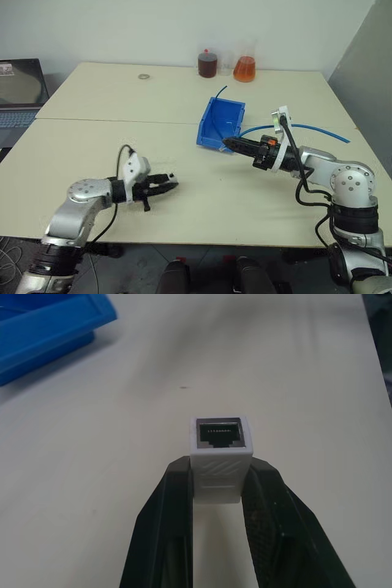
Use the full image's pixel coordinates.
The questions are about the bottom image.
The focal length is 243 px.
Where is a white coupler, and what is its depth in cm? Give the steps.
Pixel: (220, 455)
Opposite edges: (191, 460), (251, 459)
Apparent size = √((251 − 191)² + (460 − 459)²) = 60 px
Actual size ≈ 2.0 cm
Depth = focal length × actual size / apparent size = 243 × 2.0 / 60 = 8.1 cm
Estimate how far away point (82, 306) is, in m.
0.20
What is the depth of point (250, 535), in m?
0.08
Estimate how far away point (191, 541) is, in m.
0.06
